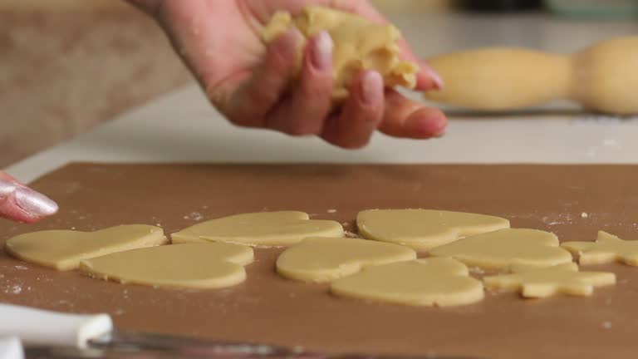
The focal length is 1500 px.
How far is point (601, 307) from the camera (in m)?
0.573
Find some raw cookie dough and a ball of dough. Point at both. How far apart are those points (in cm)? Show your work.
Raw cookie dough: at (174, 266), depth ≈ 61.5 cm
Ball of dough: at (350, 46), depth ≈ 74.7 cm
Offset in the image plane ≈ 12.6 cm
Depth offset = 74.7 − 61.5 = 13.2 cm
Total distance = √(offset in the image plane² + depth offset²) = √(12.6² + 13.2²) = 18.2 cm
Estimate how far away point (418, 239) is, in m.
0.641
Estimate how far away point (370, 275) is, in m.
0.598
